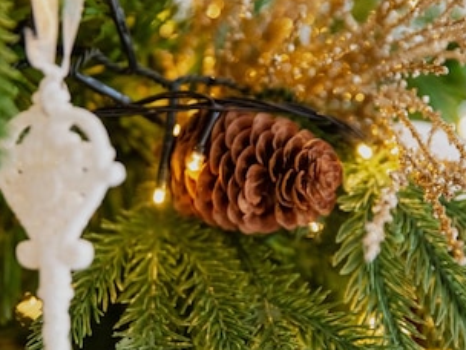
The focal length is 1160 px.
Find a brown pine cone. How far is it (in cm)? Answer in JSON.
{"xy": [255, 174], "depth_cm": 42.7}
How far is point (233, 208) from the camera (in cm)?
42.7
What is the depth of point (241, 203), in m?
0.42
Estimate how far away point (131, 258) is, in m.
0.43
